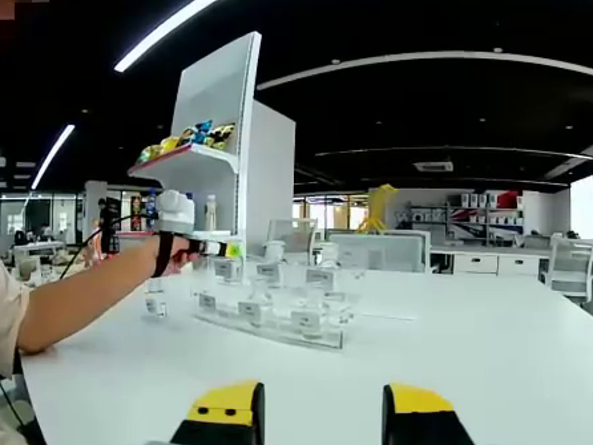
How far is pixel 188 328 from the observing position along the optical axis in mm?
473

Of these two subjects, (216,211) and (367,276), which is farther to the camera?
(216,211)

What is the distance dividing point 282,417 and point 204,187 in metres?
1.362

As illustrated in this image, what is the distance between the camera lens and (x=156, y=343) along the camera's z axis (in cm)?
39.3

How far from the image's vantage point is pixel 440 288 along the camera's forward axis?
769mm

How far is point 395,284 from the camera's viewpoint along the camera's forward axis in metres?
0.862

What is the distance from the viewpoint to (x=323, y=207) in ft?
17.219

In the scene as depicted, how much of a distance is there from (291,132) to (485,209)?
3.816 m

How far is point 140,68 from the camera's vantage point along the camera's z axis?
2648mm

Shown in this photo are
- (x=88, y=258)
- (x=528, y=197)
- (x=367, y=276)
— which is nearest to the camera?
(x=367, y=276)

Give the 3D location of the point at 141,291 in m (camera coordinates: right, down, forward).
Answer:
(-0.483, 0.198, 0.750)

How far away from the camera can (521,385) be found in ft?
0.683

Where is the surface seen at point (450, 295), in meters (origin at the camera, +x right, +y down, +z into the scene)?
(0.432, 0.201, 0.686)

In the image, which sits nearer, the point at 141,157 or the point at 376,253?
the point at 376,253

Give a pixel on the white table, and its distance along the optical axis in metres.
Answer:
(448,384), 0.255 metres

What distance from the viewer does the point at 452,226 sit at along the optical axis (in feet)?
15.669

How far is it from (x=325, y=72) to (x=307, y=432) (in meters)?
3.424

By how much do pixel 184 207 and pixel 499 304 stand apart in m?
0.751

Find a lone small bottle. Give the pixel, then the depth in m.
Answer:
(157, 306), 0.519 m
